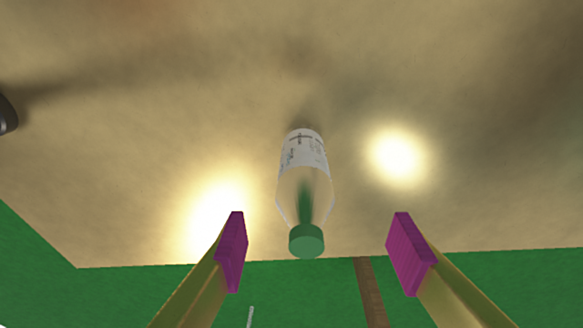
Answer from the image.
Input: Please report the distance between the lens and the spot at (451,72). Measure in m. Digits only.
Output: 0.278
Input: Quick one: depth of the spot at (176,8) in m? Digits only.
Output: 0.249
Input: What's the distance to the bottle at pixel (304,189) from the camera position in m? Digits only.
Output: 0.202
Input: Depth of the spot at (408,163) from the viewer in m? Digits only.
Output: 0.353
